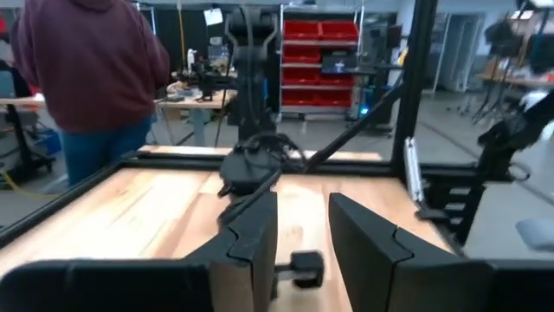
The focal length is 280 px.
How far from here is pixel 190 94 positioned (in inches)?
86.02

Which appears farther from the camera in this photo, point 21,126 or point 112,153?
point 21,126

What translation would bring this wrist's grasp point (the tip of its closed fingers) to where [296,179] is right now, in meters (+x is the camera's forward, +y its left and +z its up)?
(0.585, -0.032, -0.033)

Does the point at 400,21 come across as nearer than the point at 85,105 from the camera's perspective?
No

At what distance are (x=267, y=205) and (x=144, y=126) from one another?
1.502m

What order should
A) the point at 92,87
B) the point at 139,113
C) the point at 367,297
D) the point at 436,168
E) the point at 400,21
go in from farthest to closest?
the point at 400,21, the point at 139,113, the point at 92,87, the point at 436,168, the point at 367,297

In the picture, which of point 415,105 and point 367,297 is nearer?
point 367,297

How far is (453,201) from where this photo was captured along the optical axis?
710mm

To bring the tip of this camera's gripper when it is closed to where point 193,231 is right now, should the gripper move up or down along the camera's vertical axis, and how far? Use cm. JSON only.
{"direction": "down", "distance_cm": 11.0}

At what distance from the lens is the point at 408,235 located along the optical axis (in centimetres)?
6.9

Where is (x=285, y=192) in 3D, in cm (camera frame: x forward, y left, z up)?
(63.5, -1.3, -7.7)

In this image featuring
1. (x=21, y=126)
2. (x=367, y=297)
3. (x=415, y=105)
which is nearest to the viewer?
(x=367, y=297)

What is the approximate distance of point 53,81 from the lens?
114.0 centimetres

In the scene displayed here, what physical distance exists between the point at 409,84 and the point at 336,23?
3.710 metres

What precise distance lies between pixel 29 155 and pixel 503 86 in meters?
5.926

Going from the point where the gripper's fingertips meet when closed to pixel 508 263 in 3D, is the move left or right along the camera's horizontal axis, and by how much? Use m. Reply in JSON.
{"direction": "right", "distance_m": 0.019}

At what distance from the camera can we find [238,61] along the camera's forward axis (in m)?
0.423

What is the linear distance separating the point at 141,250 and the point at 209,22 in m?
4.505

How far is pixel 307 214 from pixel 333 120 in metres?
3.924

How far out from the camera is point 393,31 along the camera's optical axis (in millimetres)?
3514

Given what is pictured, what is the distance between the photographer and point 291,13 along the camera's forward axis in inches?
160.43

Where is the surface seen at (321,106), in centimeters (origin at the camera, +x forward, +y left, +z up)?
(421.6, -63.5, 78.7)

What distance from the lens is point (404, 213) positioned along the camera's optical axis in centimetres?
56.1

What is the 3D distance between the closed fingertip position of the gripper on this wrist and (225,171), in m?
0.259

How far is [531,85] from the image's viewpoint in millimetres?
3895

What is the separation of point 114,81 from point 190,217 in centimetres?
100.2

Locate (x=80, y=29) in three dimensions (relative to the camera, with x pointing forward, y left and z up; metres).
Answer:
(1.110, 0.798, 0.515)
